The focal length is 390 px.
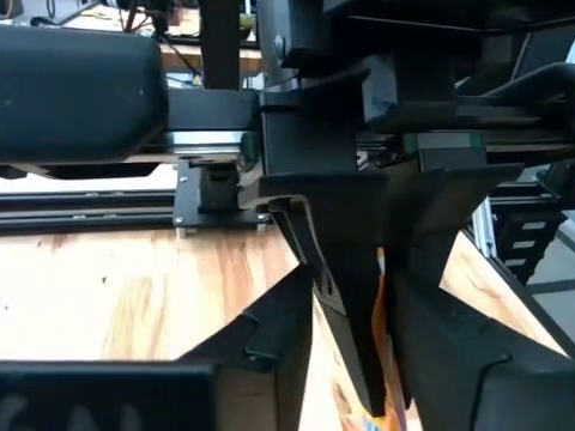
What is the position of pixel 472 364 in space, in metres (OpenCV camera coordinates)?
(0.030, 0.025, 0.061)

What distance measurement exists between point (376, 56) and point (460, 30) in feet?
0.068

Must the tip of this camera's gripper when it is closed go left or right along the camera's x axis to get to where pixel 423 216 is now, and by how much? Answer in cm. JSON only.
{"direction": "right", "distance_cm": 1.8}

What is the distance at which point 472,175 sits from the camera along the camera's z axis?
0.102 m

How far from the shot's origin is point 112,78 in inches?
3.18

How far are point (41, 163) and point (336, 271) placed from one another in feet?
0.234

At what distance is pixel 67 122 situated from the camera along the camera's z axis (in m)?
0.079

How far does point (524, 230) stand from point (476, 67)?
662mm

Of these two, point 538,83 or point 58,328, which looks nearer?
point 538,83

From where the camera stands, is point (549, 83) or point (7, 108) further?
point (549, 83)

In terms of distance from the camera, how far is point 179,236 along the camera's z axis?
529mm

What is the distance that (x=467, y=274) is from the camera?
19.52 inches

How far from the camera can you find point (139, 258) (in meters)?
0.493

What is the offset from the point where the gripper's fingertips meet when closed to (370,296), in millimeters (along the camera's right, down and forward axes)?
(3, 3, 1)

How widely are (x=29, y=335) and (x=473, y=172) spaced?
1.424 feet

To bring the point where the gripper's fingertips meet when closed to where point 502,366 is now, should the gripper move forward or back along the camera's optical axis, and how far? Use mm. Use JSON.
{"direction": "back", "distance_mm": 54}

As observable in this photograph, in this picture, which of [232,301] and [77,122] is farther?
[232,301]

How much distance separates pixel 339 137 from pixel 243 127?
2.6 centimetres

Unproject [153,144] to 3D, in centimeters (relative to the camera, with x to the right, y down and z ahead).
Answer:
(-3.3, -1.8, 10.1)

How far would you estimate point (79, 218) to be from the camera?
1.730 ft

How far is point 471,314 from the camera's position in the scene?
0.239ft

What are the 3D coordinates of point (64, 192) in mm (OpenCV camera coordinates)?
(-311, -33, 573)

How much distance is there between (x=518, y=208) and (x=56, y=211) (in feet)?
2.299

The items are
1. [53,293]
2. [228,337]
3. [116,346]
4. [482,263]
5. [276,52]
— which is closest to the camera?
[228,337]

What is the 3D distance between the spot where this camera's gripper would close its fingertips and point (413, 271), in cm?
1.7

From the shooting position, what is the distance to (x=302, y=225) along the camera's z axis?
0.385 feet

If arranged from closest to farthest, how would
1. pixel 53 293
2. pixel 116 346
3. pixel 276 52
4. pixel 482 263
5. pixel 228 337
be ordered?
1. pixel 228 337
2. pixel 276 52
3. pixel 116 346
4. pixel 53 293
5. pixel 482 263
